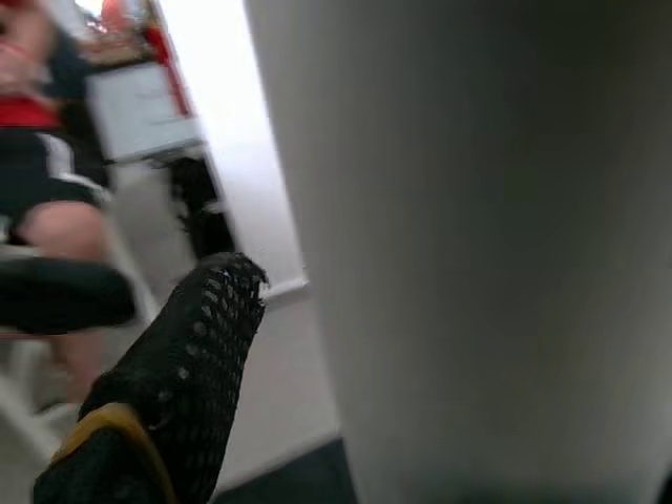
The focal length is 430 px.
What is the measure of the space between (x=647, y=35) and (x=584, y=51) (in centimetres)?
1.1

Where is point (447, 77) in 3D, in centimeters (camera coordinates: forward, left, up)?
(8.9, -2.3, 3.6)

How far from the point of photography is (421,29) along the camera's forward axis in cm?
8.7

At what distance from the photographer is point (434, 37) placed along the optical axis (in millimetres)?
87

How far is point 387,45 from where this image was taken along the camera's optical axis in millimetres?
92

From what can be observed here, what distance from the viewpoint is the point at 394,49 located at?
92mm

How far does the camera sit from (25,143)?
3.001 feet

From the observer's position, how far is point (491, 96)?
3.46 inches

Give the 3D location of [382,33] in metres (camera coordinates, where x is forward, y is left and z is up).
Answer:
(0.092, -0.010, 0.047)

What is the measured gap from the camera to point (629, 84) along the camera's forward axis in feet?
0.276

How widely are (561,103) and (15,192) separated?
1078mm

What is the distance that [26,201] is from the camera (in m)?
0.883

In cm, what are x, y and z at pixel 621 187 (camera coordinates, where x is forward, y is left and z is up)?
(9.3, -6.2, 1.3)

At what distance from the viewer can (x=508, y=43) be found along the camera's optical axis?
0.274ft
